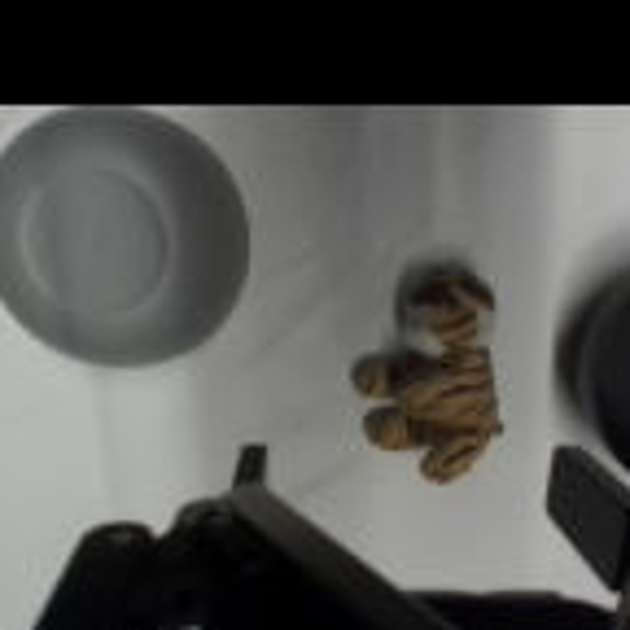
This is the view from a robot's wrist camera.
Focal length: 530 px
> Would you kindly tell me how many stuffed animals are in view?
There is one stuffed animal in view.
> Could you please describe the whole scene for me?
A brown toy with dark stripes lies on a pale surface, with a round grey bowl to the upper left. Black gripper parts reach in along the bottom, and a dark rounded object is partly visible at the right edge. A plain black band runs across the top of the picture.
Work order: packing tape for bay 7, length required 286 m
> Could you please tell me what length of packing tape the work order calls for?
The work order calls for 286 m of packing tape.
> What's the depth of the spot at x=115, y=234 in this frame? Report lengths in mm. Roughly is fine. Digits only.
317
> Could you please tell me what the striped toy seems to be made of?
Soft, plush fabric
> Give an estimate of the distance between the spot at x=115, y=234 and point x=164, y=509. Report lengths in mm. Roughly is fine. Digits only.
214
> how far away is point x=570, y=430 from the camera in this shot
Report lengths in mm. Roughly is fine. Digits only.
417
